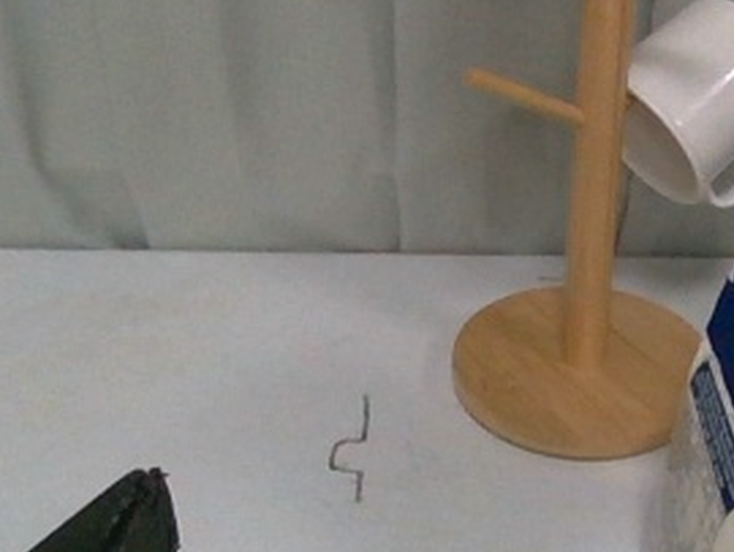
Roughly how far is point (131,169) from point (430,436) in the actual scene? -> ~23.0 cm.
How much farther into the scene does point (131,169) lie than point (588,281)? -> ~11.6 cm.
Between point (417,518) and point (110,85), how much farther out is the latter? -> ~10.9 cm.
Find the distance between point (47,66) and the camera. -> ~57.8 cm.
